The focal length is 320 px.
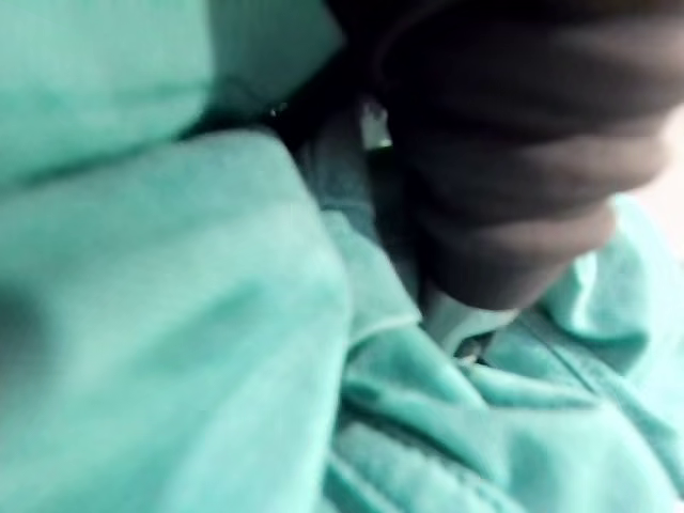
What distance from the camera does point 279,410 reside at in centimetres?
9.6

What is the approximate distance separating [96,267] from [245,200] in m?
0.063

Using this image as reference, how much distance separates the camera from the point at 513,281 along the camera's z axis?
0.080 metres

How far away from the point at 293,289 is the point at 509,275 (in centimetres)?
5.2

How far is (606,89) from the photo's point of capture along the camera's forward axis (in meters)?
0.075

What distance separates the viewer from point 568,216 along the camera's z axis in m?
0.078

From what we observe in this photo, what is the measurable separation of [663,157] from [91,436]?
0.168 metres

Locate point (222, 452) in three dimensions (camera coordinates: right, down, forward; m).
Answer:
(-0.037, 0.054, 0.093)

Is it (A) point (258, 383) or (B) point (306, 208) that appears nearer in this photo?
(B) point (306, 208)

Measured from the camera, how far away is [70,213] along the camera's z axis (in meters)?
0.095

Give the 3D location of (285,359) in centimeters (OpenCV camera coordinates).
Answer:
(-1.5, 2.1, 7.3)

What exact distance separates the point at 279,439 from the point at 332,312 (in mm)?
51

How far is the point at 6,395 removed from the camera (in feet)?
0.267

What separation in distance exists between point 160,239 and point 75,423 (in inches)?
2.14

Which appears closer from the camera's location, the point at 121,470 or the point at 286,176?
the point at 286,176

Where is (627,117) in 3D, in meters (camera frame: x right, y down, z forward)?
(0.071, -0.039, 0.083)

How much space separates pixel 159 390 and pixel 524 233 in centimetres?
10.9

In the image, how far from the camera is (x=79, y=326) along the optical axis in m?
0.088

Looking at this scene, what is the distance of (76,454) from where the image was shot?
0.085 m

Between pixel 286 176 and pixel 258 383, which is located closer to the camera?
pixel 286 176

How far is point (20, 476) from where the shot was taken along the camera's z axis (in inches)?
3.14
